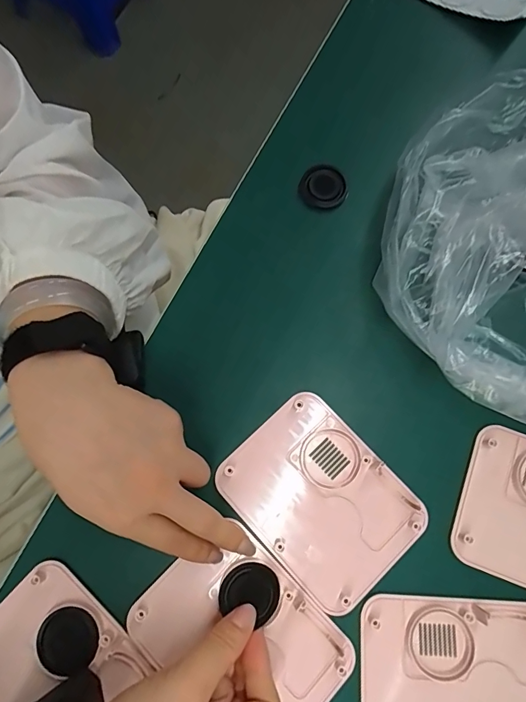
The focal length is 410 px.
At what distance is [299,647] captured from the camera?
0.850ft

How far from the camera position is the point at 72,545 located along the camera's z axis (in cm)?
28.6

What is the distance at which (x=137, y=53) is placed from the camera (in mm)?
1523

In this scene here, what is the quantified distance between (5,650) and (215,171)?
165.1cm

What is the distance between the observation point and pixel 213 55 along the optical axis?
1.384 metres

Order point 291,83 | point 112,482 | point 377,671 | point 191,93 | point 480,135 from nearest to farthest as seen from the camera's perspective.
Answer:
point 112,482 → point 377,671 → point 480,135 → point 291,83 → point 191,93

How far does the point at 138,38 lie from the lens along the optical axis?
1.493 metres

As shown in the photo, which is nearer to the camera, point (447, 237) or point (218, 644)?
point (218, 644)

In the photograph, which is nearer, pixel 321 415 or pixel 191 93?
pixel 321 415

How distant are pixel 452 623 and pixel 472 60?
0.534 meters

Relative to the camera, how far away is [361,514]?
11.04 inches

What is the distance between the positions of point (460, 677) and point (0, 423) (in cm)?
39.6

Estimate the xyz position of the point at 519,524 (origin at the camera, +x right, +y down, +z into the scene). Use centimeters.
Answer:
(17.4, 11.8, 28.1)

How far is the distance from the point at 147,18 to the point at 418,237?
1631mm

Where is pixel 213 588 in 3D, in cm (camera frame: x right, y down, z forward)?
(-3.3, 15.8, 27.0)

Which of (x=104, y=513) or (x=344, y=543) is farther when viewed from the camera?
(x=344, y=543)

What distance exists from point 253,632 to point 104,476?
13.0 cm

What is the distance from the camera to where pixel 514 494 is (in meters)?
0.286

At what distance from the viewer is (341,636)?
26.1cm

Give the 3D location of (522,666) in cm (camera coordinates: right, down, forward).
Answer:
(16.4, 20.0, 25.9)

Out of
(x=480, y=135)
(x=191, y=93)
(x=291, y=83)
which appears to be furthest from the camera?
(x=191, y=93)

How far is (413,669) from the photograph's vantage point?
10.15 inches

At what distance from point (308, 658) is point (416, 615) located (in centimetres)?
7.5
